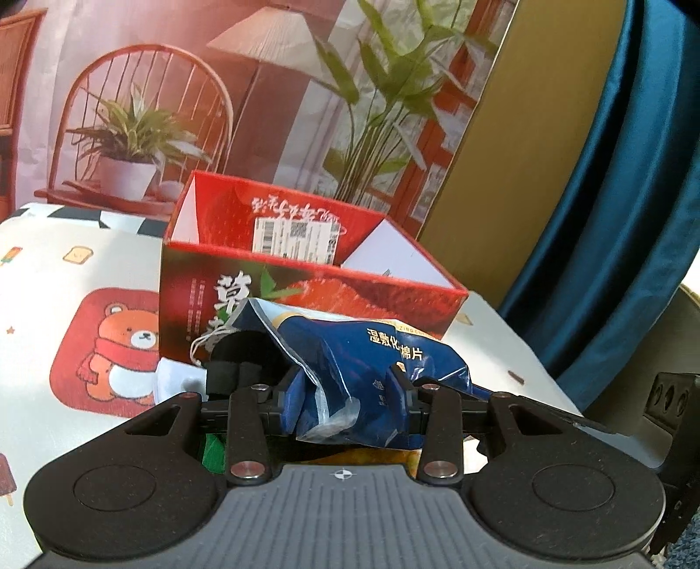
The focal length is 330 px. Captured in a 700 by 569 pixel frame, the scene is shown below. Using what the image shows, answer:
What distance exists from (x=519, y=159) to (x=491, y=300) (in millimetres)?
377

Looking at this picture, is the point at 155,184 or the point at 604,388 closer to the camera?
the point at 604,388

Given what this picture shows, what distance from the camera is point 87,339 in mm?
242

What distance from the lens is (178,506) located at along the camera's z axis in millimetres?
45

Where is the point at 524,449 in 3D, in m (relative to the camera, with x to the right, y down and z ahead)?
(0.041, 0.035, 0.061)

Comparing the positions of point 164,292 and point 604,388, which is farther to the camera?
point 604,388

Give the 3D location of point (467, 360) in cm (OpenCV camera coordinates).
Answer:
(18.3, 9.7, 46.5)

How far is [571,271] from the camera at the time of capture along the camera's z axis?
0.557m

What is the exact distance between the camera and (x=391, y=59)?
1.779ft

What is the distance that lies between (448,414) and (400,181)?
698mm

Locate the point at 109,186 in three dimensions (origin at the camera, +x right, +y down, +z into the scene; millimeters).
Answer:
(-491, -226, 524)

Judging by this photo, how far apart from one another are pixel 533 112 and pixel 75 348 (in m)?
0.930

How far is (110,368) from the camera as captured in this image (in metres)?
0.233

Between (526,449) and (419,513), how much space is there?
0.102ft

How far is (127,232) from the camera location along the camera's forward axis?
41.8 centimetres

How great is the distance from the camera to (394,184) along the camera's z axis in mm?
711

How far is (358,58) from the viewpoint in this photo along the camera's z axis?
1.733ft

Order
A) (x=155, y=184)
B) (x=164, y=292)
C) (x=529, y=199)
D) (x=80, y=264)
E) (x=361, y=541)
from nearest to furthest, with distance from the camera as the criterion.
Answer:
(x=361, y=541) → (x=164, y=292) → (x=80, y=264) → (x=155, y=184) → (x=529, y=199)

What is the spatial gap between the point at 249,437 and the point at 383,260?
398 millimetres

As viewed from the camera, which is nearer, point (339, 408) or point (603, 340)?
point (339, 408)

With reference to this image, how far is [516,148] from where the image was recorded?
0.650 m

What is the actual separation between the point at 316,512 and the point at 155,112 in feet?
2.236

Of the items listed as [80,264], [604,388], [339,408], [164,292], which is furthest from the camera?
[604,388]
